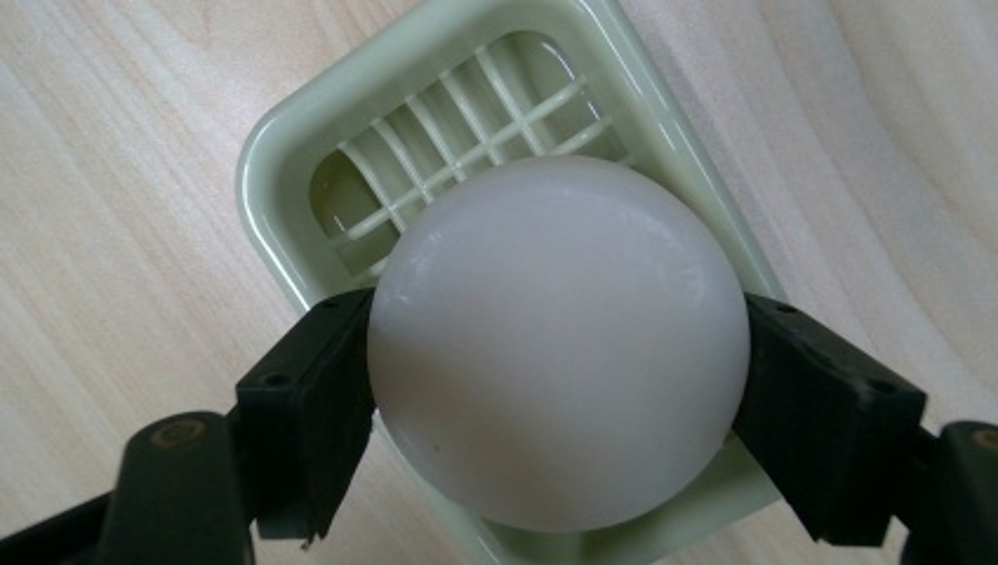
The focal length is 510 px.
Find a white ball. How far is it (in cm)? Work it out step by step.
Location: (559, 335)
Endpoints: (370, 344), (747, 344)
Span in the image = 747 − 370 = 377 px
True span ≈ 5.8 cm
Distance = focal length × true span / span in the image = 510 × 5.8 / 377 = 7.8 cm
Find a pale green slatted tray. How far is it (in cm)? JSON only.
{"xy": [493, 81], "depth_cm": 11.5}
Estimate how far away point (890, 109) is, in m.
0.118
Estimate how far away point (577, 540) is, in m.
0.117
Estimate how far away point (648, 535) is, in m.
0.111
